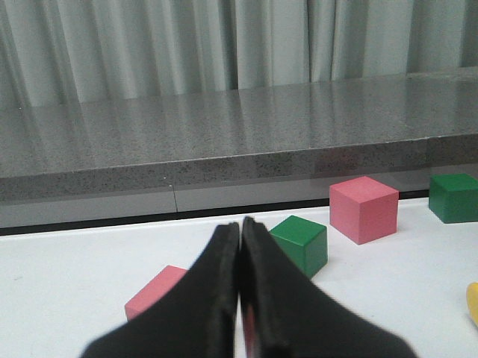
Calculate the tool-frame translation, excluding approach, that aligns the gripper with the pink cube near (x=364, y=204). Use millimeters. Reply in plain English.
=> The sideways and vertical offset from the gripper's axis to the pink cube near (x=364, y=204) is 154mm right and 129mm down.
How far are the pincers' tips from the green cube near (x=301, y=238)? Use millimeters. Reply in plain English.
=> Straight-line range from the fingertips to the green cube near (x=301, y=238): 292mm.
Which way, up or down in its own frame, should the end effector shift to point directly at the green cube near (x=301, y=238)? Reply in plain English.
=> In the end effector's frame, the vertical direction toward the green cube near (x=301, y=238) is down.
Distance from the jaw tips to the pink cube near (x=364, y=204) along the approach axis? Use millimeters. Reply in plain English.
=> Along where the gripper points, the separation between its tips and the pink cube near (x=364, y=204) is 299mm.
